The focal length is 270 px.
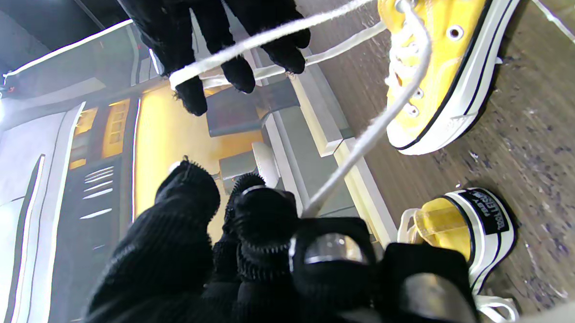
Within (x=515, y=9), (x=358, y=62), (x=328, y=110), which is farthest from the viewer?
(x=328, y=110)

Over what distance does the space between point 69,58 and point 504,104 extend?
47.77 inches

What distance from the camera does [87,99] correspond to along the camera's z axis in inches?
31.89

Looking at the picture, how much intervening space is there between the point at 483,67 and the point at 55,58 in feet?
4.123

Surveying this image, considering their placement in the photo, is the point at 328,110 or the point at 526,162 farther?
the point at 328,110

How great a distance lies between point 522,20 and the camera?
15.4 centimetres

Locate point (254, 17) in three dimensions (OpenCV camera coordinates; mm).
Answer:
(-24, -104, 197)

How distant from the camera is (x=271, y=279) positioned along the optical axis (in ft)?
0.226

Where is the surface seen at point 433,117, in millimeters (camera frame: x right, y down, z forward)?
(108, -32, 200)

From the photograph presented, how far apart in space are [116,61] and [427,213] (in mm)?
1011

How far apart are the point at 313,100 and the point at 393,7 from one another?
504 millimetres

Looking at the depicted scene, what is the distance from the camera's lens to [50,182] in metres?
0.685

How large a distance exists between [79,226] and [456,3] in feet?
2.589

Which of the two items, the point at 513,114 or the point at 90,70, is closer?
the point at 513,114

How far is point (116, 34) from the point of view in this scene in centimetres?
93.6

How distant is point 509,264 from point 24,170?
1.055m

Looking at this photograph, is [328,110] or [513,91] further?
[328,110]

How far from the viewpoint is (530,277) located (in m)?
0.197

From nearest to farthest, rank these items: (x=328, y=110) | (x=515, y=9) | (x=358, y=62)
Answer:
(x=515, y=9) → (x=358, y=62) → (x=328, y=110)

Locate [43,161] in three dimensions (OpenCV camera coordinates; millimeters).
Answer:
(-691, -1, 723)

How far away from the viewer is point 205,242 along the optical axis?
67 millimetres

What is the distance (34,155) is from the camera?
0.736m

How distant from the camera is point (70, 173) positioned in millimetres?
689
